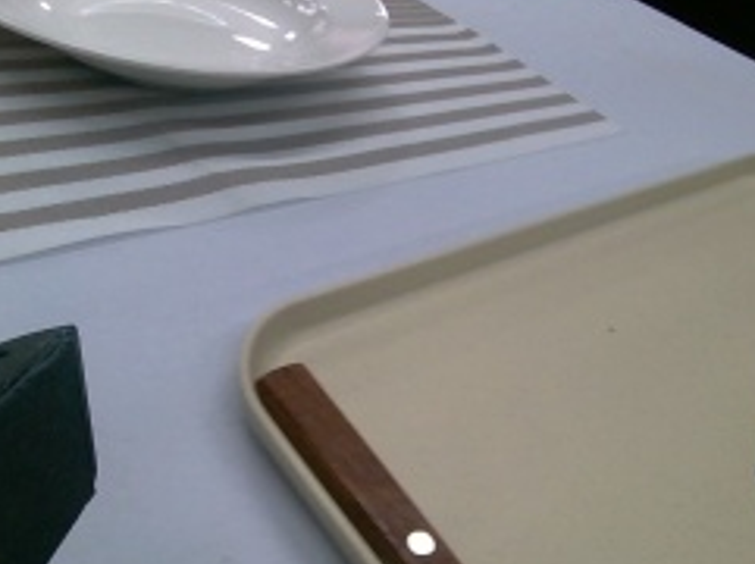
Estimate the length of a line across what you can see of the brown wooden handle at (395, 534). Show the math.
Actual size: about 1.4 cm
Edges: (376, 550), (420, 515)
Size in pixels = sqrt((420 - 376)^2 + (550 - 515)^2) = 56 px
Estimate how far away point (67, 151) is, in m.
0.261
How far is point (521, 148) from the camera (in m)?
0.355
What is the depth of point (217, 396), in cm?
19.2
